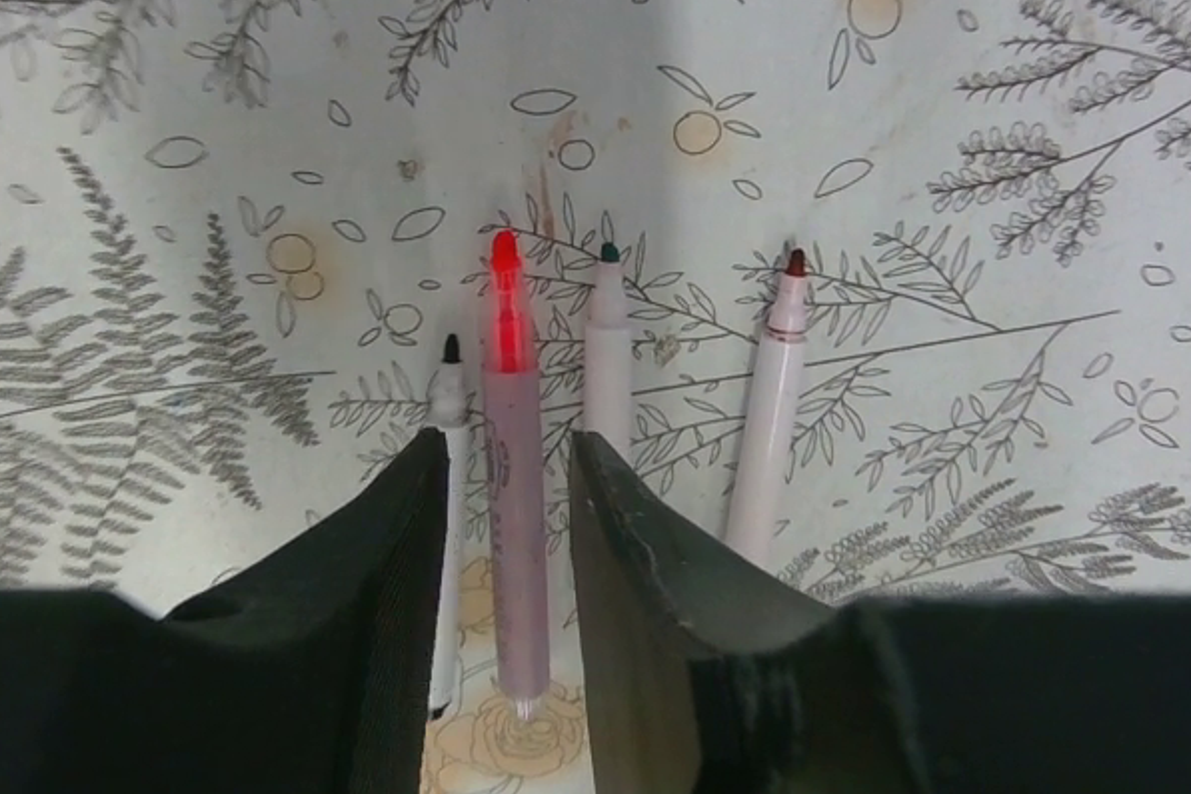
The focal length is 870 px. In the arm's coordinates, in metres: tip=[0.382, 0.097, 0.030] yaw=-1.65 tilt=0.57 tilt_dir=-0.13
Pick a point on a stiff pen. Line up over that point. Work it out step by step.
Stiff pen: at (516, 537)
Going straight down, the gripper lands at: (507, 409)
Gap right in the image ≈ 0.002 m
Gap up in the image ≈ -0.028 m
Image right, in the arm's axes = (cos(yaw), sin(yaw)) = (cos(-1.65), sin(-1.65)) = (-0.079, -0.997)
Image up, in the arm's axes = (-sin(yaw), cos(yaw)) = (0.997, -0.079)
Move = gap right × image right + gap up × image up = 0.002 × (-0.079, -0.997) + (-0.028) × (0.997, -0.079) = (-0.028, 0.000) m
Target = tip + move = (0.382, 0.097) + (-0.028, 0.000) = (0.354, 0.097) m
Distance to move = √((-0.028)² + 0.000²) = 0.028 m
Lined up to begin with (within 0.02 m)? 0.028 ≥ 0.02, so no
